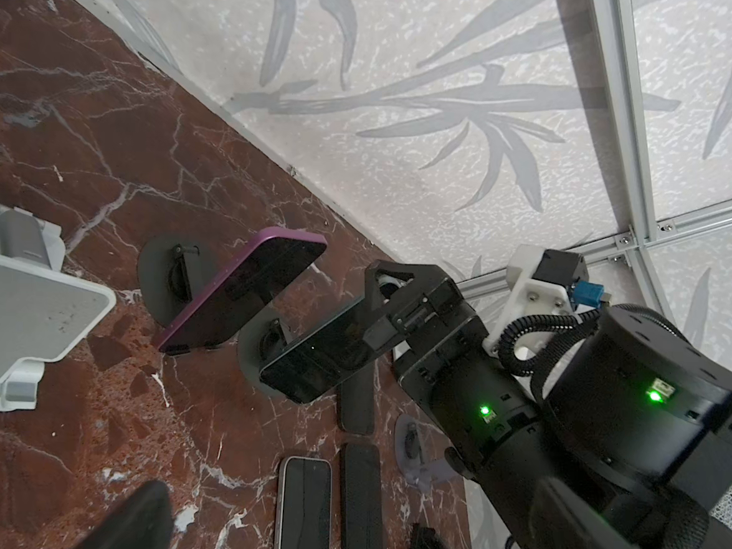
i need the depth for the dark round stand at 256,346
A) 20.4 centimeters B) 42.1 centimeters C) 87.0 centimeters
B
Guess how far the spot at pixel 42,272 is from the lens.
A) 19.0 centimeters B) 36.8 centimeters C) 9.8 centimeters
A
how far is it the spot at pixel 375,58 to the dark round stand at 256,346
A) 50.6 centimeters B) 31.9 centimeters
B
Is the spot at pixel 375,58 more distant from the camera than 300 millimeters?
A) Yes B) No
A
